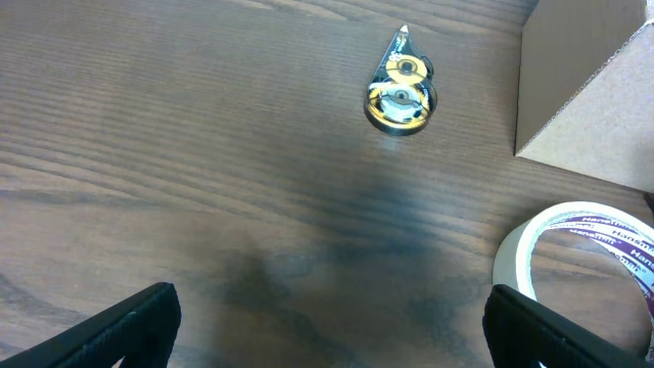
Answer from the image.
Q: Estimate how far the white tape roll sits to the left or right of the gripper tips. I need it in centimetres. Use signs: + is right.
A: 14.1
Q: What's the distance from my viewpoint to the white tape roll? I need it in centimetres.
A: 17.5
